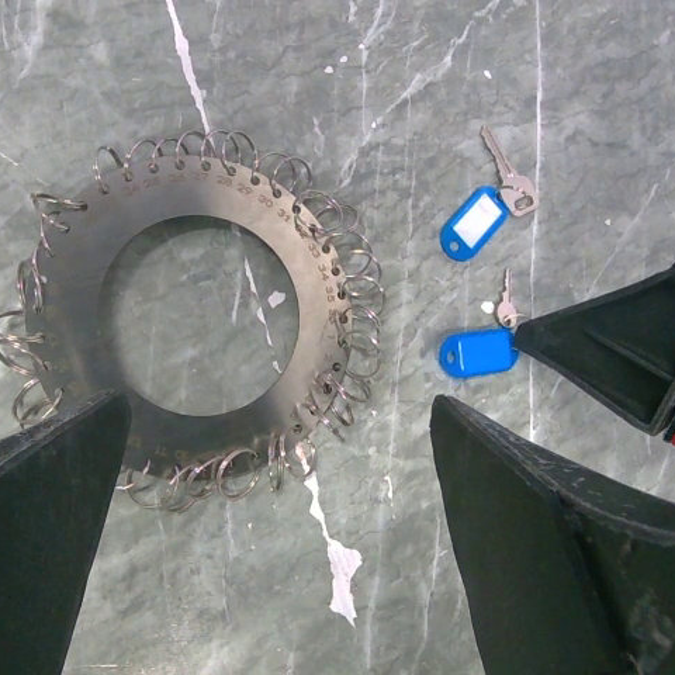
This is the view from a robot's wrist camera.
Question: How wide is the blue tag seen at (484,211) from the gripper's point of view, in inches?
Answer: Around 0.9 in

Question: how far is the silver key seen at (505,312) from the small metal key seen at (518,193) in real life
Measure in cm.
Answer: Around 6.5 cm

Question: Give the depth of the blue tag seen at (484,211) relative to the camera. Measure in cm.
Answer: Around 28.8 cm

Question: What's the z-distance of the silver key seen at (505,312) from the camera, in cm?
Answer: Around 28.7 cm

